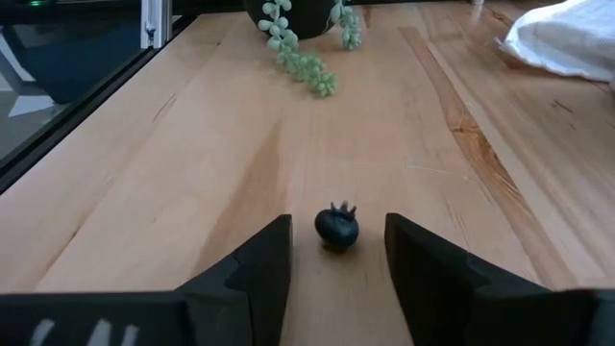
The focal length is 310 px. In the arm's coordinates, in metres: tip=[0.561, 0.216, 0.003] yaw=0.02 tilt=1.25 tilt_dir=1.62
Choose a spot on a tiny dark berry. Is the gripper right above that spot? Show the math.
Tiny dark berry: at (335, 229)
Spot straight below the gripper: (344, 225)
Gap right in the picture ≈ -0.003 m
Gap up in the picture ≈ -0.005 m
Picture right, in the arm's axes = (cos(yaw), sin(yaw)) = (cos(0.02), sin(0.02)) = (1.000, 0.020)
Picture up, in the arm's axes = (-sin(yaw), cos(yaw)) = (-0.020, 1.000)
Move = gap right * picture right + gap up * picture up = -0.003 * (1.000, 0.020) + (-0.005) * (-0.020, 1.000) = (-0.003, -0.005) m
New position = tip + move = (0.561, 0.216) + (-0.003, -0.005) = (0.558, 0.211) m
Length of the move = sqrt((-0.003)^2 + (-0.005)^2) = 0.006 m
Lined up (within 0.02 m)? 0.006 < 0.02, so yes
